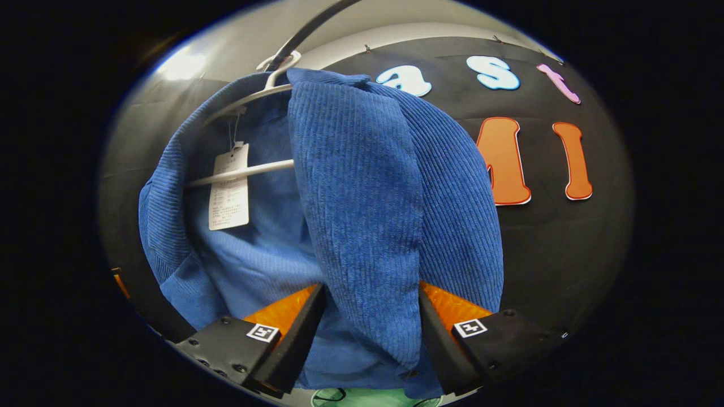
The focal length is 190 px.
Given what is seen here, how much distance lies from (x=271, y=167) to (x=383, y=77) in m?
0.741

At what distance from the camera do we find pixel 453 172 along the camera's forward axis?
118 millimetres

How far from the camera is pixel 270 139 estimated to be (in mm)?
155

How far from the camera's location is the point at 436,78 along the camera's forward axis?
0.455 meters

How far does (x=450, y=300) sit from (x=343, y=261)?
7.9 cm

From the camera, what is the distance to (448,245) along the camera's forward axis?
0.120 metres

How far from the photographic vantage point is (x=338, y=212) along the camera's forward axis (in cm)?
9.5

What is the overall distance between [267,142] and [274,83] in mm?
81

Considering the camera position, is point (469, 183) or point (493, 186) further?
point (493, 186)

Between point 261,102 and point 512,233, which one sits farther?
point 512,233

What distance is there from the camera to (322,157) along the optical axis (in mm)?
94

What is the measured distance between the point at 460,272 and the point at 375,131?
12.8cm

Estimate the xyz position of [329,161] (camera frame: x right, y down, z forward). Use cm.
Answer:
(-1.9, -2.9, 9.4)

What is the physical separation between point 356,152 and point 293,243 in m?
0.121

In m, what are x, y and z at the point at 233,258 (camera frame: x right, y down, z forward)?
(-0.120, 0.052, 0.128)

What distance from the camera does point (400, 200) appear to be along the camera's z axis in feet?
0.351

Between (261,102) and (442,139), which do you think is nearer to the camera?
(442,139)

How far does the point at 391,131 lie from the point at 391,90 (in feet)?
0.189

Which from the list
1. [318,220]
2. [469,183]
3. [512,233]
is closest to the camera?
[318,220]

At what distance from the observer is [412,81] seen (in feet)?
1.657

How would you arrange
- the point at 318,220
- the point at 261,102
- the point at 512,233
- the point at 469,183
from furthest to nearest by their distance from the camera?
the point at 512,233 > the point at 261,102 > the point at 469,183 > the point at 318,220

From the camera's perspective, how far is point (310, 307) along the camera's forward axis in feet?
0.319

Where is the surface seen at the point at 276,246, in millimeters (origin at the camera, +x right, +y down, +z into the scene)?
(-85, 43, 157)
